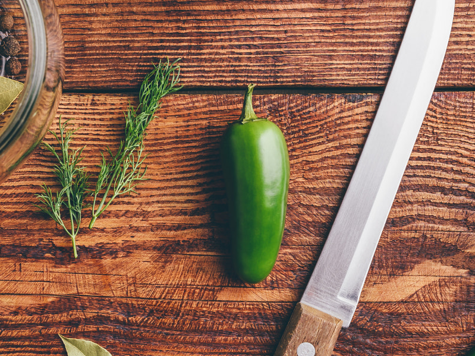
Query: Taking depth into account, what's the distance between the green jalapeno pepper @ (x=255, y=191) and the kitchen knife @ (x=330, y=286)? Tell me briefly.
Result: Approximately 0.044 m.
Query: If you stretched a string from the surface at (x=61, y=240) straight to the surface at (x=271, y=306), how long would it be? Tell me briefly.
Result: Best guess: 0.076 m.
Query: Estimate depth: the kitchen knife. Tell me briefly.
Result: Its depth is about 0.352 m.
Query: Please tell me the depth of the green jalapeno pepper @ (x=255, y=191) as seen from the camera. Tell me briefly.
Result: It's about 0.342 m away.
